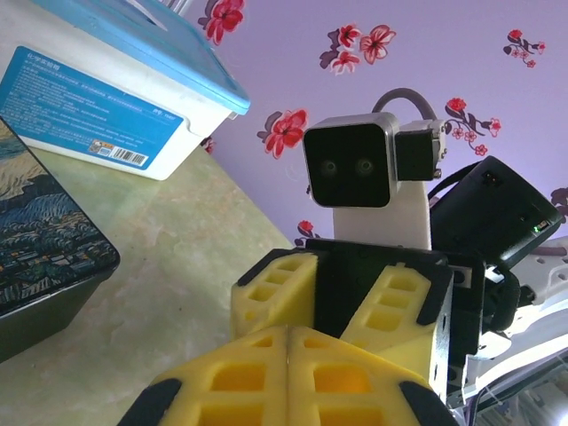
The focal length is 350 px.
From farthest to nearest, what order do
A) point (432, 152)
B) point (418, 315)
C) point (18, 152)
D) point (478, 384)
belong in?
point (478, 384) > point (18, 152) > point (432, 152) > point (418, 315)

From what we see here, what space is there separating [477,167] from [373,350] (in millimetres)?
171

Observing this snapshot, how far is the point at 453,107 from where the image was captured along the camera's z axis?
0.63 meters

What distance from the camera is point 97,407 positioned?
26.3 centimetres

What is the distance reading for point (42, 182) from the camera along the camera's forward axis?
0.26 meters

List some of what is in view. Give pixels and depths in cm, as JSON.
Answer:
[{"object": "storage box", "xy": [191, 133], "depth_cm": 47.7}, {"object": "tin", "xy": [44, 240], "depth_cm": 23.1}]

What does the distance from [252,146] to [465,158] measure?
1.398 feet

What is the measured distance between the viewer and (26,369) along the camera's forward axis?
249 mm

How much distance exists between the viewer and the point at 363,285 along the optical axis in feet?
0.56

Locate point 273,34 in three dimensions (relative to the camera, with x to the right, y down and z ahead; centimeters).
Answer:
(-2.1, -36.6, 71.2)

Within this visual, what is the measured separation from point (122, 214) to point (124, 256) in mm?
68

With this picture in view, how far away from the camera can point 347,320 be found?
0.17 metres

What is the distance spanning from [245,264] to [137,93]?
281mm

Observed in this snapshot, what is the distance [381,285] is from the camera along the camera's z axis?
0.436 ft

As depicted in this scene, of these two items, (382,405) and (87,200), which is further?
(87,200)

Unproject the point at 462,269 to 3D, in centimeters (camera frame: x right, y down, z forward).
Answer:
(8.2, 2.6, 15.8)

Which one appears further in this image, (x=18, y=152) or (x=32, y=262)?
(x=18, y=152)

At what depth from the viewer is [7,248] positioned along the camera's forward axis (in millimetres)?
210
